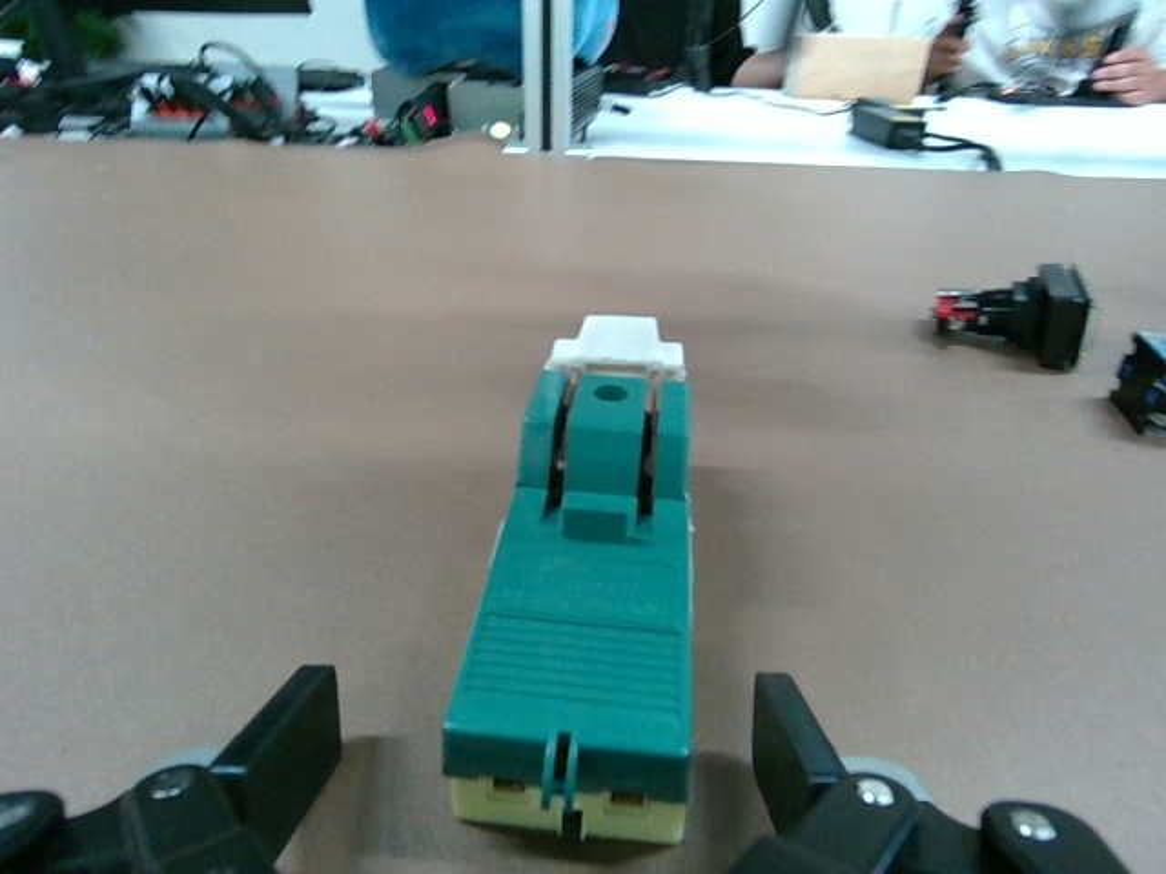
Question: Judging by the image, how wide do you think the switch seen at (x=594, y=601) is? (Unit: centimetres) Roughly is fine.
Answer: 4 cm.

